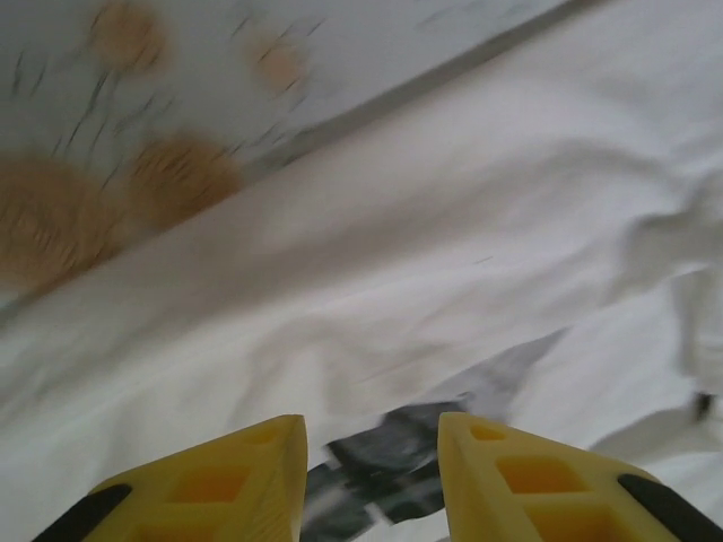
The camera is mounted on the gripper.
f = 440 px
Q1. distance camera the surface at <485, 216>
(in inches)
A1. Around 5.9 in.

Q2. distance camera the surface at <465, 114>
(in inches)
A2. Around 5.5 in.

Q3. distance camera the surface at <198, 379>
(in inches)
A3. Around 5.6 in.

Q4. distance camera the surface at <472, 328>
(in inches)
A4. Around 6.4 in.

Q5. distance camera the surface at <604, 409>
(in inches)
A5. Around 7.5 in.

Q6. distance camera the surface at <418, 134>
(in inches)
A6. Around 5.4 in.

